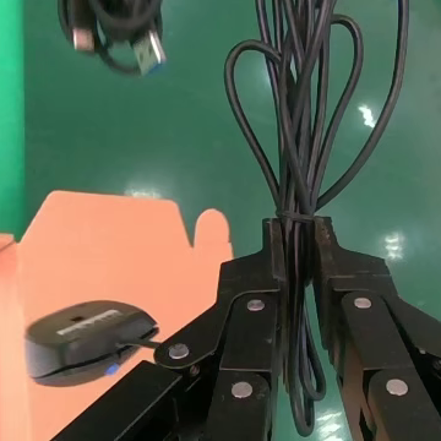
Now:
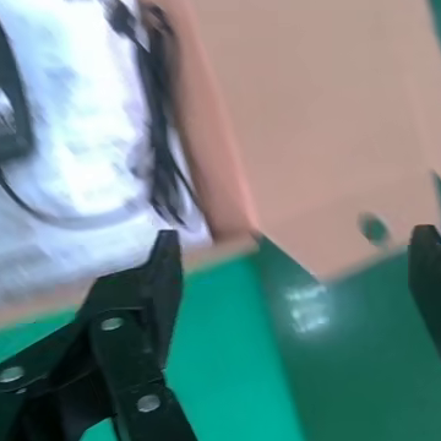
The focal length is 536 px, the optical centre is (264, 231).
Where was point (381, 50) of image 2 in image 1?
hidden
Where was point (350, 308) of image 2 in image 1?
out of view
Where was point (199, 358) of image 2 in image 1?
out of view
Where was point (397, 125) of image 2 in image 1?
hidden
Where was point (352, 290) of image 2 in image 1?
out of view
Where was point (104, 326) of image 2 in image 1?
on the gripper
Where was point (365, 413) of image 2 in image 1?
out of view
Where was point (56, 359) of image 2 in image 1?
on the gripper
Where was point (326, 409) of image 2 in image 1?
out of view
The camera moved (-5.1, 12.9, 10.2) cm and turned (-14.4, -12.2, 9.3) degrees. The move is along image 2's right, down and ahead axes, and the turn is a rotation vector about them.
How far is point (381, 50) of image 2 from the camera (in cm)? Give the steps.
Match in image 1: hidden, so can't triangulate
Depth by eye ≈ 42.7 cm
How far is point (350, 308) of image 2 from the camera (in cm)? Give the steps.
Match in image 1: out of view, so can't triangulate
Depth by eye ≈ 44.9 cm
